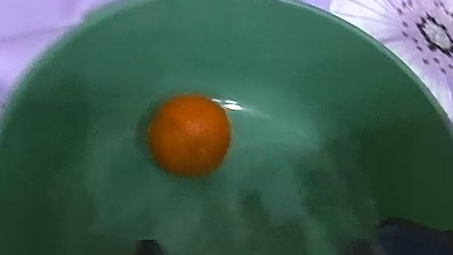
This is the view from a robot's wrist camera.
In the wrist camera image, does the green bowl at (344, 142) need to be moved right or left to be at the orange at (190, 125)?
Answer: left
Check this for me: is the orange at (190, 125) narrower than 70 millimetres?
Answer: yes
